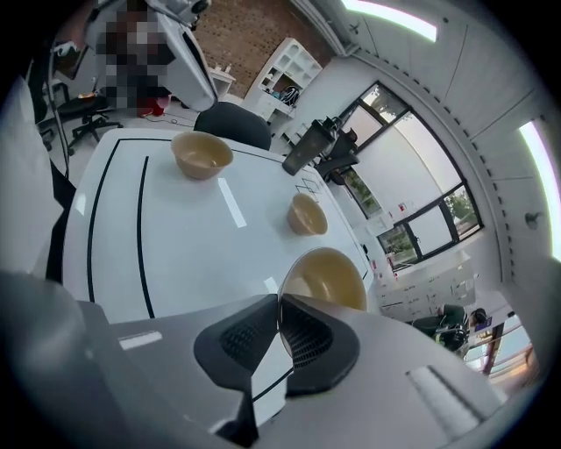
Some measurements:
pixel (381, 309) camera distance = 193cm
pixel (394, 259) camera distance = 233cm
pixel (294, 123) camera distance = 281cm
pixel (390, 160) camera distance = 198cm
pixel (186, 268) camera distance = 16cm
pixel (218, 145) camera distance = 24cm
